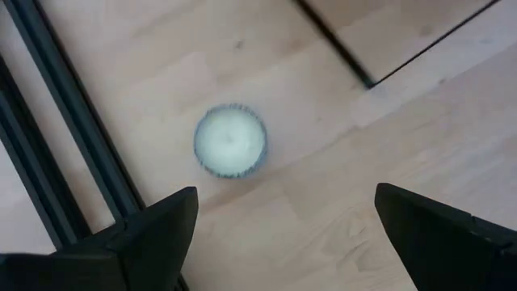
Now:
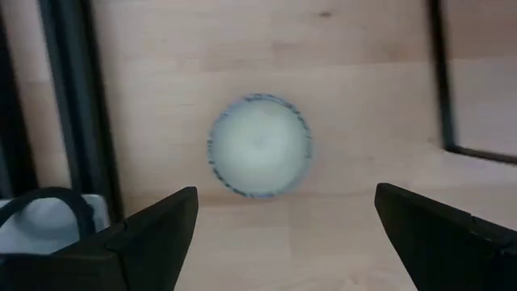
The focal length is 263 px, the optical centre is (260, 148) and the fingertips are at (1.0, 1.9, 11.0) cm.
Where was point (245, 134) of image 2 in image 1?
[216, 136]
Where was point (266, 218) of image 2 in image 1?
[266, 195]
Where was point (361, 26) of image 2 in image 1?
[266, 40]
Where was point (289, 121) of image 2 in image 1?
[242, 116]
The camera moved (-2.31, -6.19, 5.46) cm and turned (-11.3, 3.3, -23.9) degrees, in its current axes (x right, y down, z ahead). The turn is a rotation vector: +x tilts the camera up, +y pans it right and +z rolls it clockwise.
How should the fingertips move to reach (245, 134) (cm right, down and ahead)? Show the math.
In image 1: (216, 136)
Lens distortion: small
Without the rotation = (216, 136) rotated by (11.3, -3.3, 23.9) degrees = (219, 63)
Disparity in y = 63 - 134 = -71 px
Pixels from centre = 63 - 148 = -85 px
Depth = (focal length * move down - pixels from centre * move ahead) / disparity = (263 * (-6.19) - (-85) * 5.46) / (-71) = (-1627.97 - (-464.1)) / (-71) = -1163.87 / (-71) = 16.4 cm
Right of the camera = (x - centre x) * depth / focal length = (245 - 260) * 16.4 / 263 = -0.9 cm
Down from the camera = (y - centre y) * depth / focal length = (134 - 148) * 16.4 / 263 = -0.9 cm
From the fingertips = (right, down, depth) - fingertips = (-0.9, -0.9, 16.4) - (1.0, 1.9, 11.0) = (-1.9, -2.8, 5.4) cm
If I closed now, would that point be between the fingertips? no
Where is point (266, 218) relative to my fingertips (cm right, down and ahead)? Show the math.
In image 1: (266, 195)
Lens distortion: small
Without the rotation = (266, 195) rotated by (11.3, -3.3, 23.9) degrees = (243, 139)
Disparity in y = 139 - 218 = -79 px
Pixels from centre = 139 - 148 = -9 px
Depth = (focal length * move down - pixels from centre * move ahead) / disparity = (263 * (-6.19) - (-9) * 5.46) / (-79) = (-1627.97 - (-49.14)) / (-79) = -1578.83 / (-79) = 20.0 cm
Right of the camera = (x - centre x) * depth / focal length = (266 - 260) * 20.0 / 263 = 0.5 cm
Down from the camera = (y - centre y) * depth / focal length = (218 - 148) * 20.0 / 263 = 5.3 cm
From the fingertips = (right, down, depth) - fingertips = (0.5, 5.3, 20.0) - (1.0, 1.9, 11.0) = (-0.5, 3.4, 9.0) cm
If I closed now, would that point be between the fingertips? no
